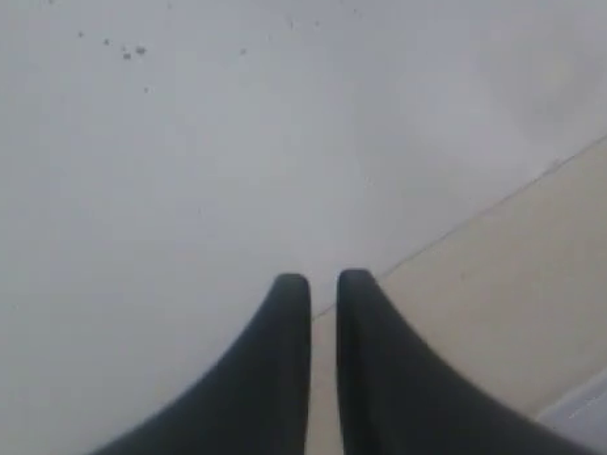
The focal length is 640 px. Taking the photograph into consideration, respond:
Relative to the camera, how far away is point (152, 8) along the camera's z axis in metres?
0.421

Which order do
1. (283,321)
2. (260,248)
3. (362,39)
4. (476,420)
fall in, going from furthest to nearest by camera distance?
(260,248) → (362,39) → (283,321) → (476,420)

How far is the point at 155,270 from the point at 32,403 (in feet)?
0.509

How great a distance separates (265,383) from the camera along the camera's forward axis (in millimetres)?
85

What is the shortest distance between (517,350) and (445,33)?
10.33 inches

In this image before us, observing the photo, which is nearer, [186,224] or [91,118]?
[91,118]

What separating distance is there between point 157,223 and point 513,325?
0.301 m

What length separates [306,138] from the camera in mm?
519

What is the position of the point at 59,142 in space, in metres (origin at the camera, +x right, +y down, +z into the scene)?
(-0.168, -0.059, 0.447)

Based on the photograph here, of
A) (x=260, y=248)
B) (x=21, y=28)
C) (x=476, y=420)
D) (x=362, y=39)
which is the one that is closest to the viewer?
(x=476, y=420)

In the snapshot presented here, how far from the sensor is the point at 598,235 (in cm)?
57.4

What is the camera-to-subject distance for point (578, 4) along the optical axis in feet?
1.794

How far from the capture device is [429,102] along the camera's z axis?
1.788ft

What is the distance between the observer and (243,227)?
21.43 inches

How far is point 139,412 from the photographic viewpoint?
0.620 m

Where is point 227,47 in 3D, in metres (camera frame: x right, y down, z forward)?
(-0.054, -0.128, 0.453)

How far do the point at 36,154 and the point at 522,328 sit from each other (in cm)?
39.7

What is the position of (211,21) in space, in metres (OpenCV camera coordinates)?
(-0.064, -0.143, 0.439)

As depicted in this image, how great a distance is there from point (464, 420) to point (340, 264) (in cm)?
53.6

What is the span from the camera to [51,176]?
45.8 cm

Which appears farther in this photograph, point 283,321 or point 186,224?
point 186,224

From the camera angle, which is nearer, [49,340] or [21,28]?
[21,28]

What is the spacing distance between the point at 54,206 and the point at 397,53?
0.286 m
